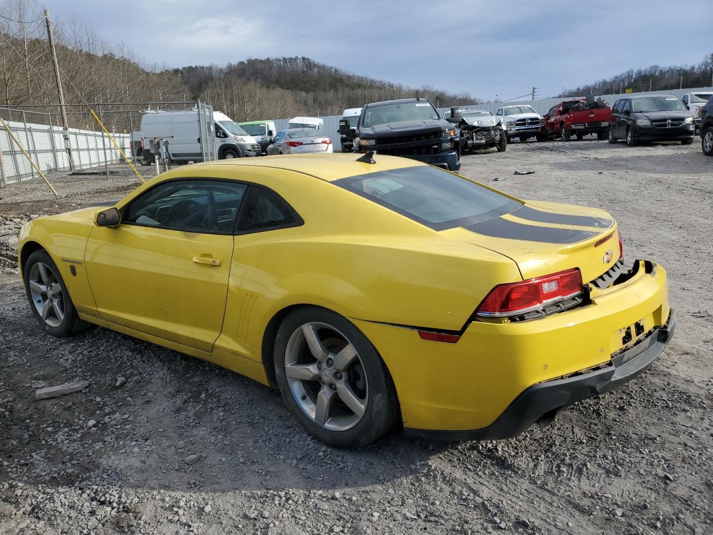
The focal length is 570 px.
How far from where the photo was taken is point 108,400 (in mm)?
3613

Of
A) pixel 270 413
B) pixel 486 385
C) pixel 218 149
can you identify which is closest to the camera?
pixel 486 385

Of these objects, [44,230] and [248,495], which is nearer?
[248,495]

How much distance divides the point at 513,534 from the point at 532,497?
248 mm

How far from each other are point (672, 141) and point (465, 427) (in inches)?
786

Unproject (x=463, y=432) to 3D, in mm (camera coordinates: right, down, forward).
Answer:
(472, 727, 2521)

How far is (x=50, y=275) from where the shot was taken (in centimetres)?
467

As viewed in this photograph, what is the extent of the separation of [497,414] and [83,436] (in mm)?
2295

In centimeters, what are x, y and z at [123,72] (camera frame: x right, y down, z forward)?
(-2192, -1840, 5400)

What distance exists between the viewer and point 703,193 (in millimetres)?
9992

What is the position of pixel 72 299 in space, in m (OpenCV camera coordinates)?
(-2.18, 0.25, 4.39)

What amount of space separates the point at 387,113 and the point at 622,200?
5.53m

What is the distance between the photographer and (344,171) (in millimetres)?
3281

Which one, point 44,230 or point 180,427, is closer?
point 180,427

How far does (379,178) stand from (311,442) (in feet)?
4.96

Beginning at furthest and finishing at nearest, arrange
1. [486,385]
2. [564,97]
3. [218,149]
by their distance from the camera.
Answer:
[564,97]
[218,149]
[486,385]

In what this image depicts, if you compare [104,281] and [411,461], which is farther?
[104,281]

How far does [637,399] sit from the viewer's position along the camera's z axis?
3.20m

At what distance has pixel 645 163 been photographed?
47.6ft

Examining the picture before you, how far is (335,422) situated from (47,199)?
1360 centimetres

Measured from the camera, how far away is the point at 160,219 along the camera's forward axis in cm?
375

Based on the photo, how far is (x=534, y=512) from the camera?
7.81ft

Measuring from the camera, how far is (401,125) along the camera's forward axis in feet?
40.1
